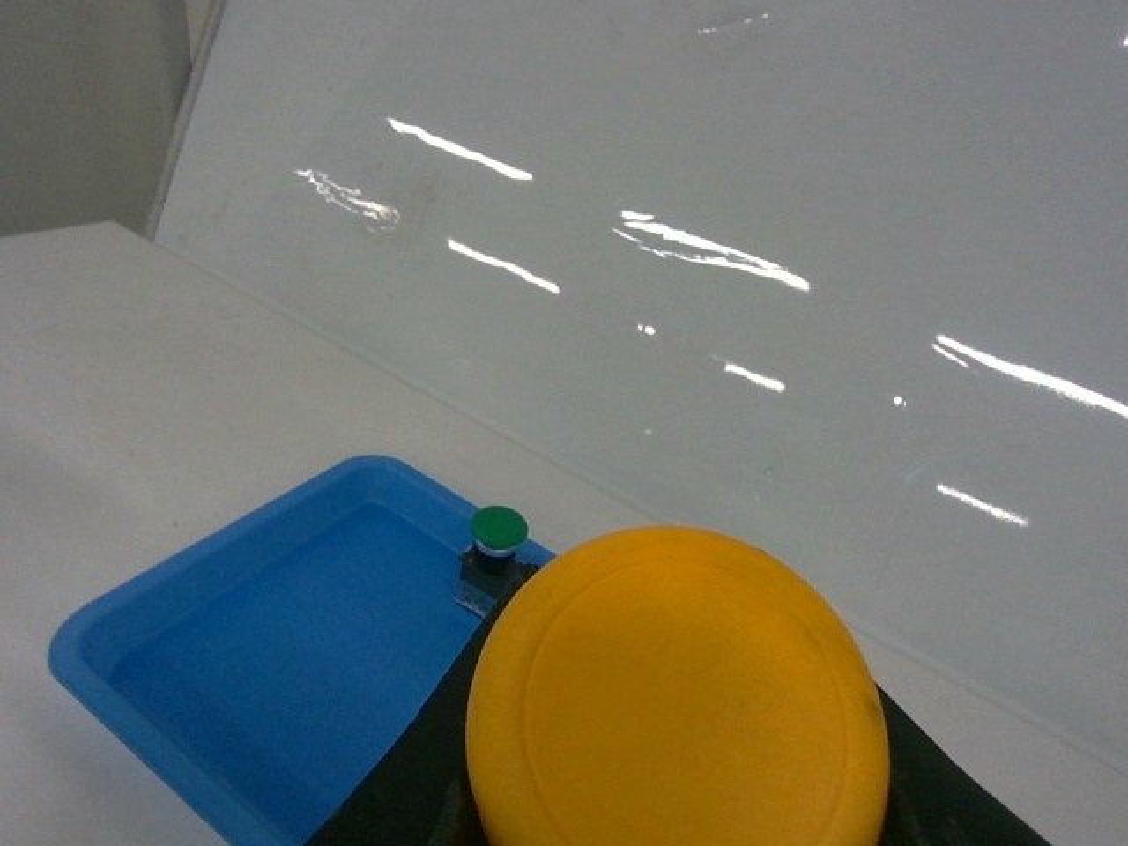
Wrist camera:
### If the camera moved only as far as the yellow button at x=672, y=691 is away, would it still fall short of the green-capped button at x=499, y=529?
yes

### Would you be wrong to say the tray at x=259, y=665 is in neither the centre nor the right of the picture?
no

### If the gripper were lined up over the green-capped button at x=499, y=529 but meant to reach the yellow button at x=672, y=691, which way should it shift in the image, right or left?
right

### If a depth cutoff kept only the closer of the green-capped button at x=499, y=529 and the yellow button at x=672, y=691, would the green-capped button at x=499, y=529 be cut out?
yes

